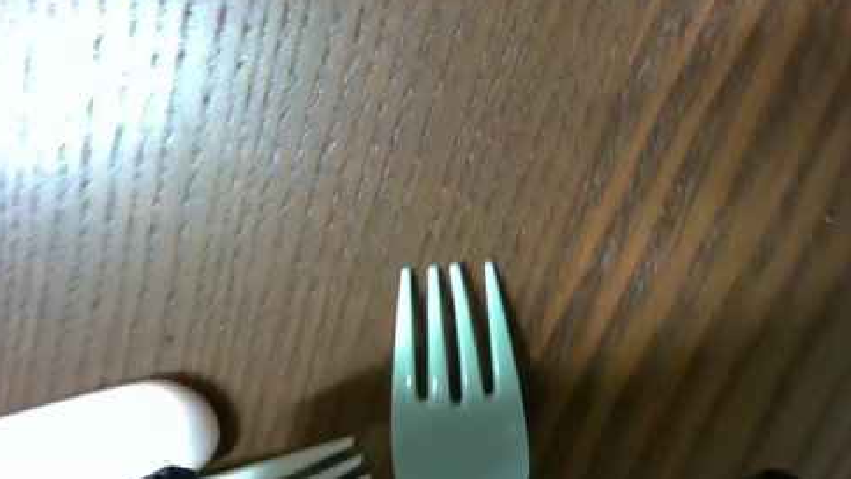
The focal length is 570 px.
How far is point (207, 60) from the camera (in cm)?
9.6
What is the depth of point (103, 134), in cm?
9.9
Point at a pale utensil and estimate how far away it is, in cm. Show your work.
Pixel: (462, 462)
Opposite edges: (391, 446), (525, 435)
Apparent size = sqrt((525 - 391)**2 + (446 - 435)**2) = 134 px
Real size ~ 2.7 cm
Distance from the camera = focal length * real size / apparent size = 570 * 2.7 / 134 = 11.5 cm
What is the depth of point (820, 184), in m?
0.106
